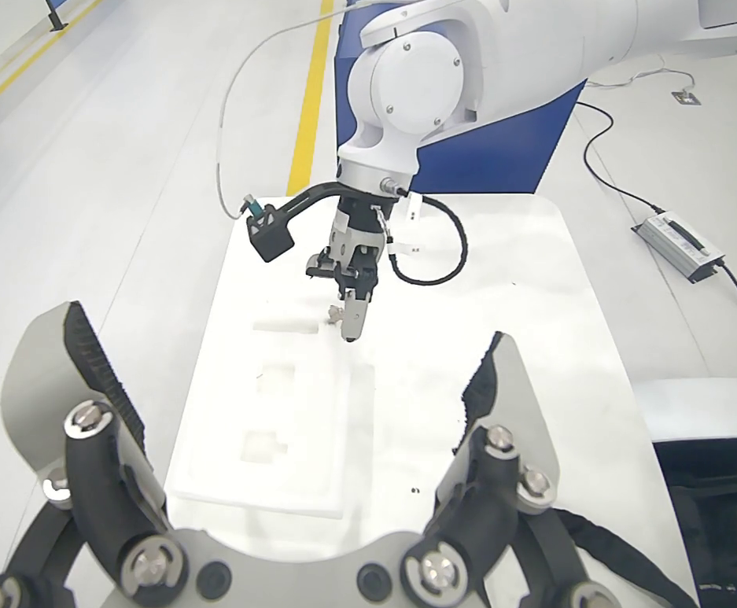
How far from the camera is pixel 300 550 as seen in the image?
0.400m

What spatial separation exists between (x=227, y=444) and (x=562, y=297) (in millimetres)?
533

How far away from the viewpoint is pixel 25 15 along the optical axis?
258.6cm

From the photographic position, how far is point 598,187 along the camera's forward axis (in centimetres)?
174.2

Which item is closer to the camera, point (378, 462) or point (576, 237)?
point (378, 462)

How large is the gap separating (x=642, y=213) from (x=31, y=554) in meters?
2.007

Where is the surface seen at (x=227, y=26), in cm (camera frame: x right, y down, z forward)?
(-106.2, -214.9, 274.7)

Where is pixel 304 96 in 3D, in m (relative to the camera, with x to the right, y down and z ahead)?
(-0.364, -1.195, 2.147)

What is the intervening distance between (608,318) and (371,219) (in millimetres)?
1257

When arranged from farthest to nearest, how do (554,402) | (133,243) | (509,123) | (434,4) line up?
(133,243) > (509,123) > (554,402) > (434,4)

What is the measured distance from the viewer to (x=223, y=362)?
0.493 meters

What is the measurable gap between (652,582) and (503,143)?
665 mm

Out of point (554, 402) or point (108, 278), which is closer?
point (554, 402)

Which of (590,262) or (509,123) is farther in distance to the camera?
(590,262)

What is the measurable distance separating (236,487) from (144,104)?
8.378ft

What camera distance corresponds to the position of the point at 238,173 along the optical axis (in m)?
1.740

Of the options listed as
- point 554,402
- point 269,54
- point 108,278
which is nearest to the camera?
point 554,402

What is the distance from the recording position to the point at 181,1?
3148mm

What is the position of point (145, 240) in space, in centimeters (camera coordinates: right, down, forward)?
(-94.3, -27.6, 146.9)

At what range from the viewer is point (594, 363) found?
56.1cm

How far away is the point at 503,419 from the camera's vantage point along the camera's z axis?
10.2 centimetres

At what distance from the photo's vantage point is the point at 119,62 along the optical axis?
2478 mm

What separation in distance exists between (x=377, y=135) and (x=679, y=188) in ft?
6.401
